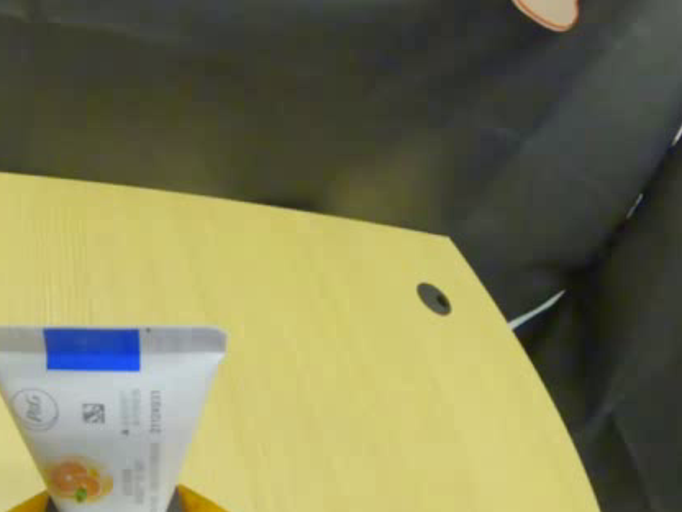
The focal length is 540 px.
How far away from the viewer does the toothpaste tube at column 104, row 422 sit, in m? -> 0.085m.
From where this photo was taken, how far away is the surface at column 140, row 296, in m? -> 0.439m.
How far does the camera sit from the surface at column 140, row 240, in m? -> 0.497m.
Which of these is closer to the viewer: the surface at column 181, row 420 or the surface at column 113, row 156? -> The surface at column 181, row 420.
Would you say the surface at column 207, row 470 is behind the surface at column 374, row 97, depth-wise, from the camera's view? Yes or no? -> No.
